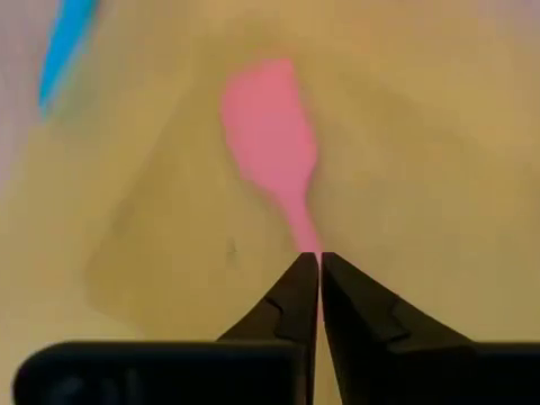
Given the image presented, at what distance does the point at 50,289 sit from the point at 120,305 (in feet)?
0.12

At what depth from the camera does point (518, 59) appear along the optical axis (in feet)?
0.57

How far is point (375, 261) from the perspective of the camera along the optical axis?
17.6 cm

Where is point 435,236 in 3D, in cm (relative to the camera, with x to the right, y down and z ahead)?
(8.1, 1.7, 17.5)

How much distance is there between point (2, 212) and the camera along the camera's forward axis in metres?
0.19

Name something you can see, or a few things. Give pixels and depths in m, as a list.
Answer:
- pink spatula (271,128): 0.180 m

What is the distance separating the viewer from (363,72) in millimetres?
179

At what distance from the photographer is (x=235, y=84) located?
0.18m

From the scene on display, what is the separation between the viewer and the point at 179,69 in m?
0.18

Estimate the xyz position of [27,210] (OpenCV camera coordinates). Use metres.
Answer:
(-0.121, 0.004, 0.185)

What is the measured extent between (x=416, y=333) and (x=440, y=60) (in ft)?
0.53

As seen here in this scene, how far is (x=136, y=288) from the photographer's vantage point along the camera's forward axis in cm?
18.1

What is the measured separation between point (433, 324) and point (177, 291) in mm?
141

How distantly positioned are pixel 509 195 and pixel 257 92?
133mm

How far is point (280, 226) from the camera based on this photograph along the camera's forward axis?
179mm
